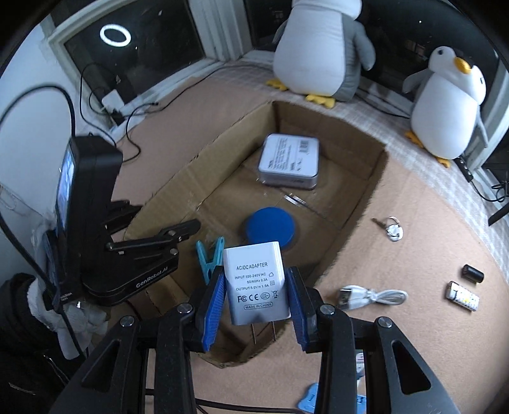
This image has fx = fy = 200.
1. If the adapter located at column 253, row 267 were perfectly sharp in this shot, would any blur on the blue oval gadget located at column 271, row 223 come from it being behind the focus or in front of the focus?
A) in front of the focus B) behind the focus
B) behind the focus
2. If a background remover erased everything farther away than the nearer of the adapter and the blue oval gadget, would the adapter survive?
A) no B) yes
B) yes
